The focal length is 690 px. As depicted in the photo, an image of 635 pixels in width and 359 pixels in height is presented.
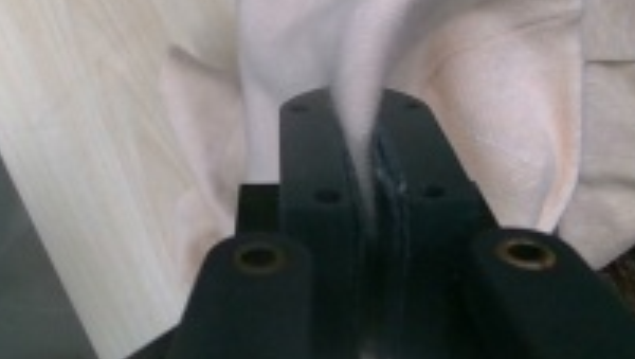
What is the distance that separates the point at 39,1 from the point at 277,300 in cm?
32.0

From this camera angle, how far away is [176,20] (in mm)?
327

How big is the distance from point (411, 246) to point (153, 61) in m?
0.27

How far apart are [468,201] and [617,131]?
0.690 feet

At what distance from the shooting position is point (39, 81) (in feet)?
1.11

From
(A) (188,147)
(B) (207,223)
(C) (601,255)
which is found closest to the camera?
(C) (601,255)

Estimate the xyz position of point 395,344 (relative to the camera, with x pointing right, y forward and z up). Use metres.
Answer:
(0.009, 0.087, -0.020)

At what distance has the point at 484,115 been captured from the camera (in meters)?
0.16

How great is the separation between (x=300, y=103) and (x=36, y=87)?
0.26 metres

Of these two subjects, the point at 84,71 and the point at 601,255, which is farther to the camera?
the point at 84,71

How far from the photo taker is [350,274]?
83mm

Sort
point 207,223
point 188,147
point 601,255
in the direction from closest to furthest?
point 601,255 < point 188,147 < point 207,223

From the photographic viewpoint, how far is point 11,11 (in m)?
0.34

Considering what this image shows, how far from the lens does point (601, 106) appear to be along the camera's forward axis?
27.1cm

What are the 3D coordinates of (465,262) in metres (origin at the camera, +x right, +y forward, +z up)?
(0.015, 0.074, -0.008)

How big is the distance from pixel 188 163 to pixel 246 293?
0.24m

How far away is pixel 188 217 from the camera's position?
0.33m

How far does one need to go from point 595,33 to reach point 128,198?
0.22 meters

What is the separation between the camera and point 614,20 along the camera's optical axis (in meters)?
0.27

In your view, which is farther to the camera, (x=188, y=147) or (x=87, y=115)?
(x=87, y=115)

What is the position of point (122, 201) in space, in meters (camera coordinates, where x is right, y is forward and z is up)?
(-0.096, 0.337, -0.010)

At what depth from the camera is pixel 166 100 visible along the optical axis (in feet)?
1.00
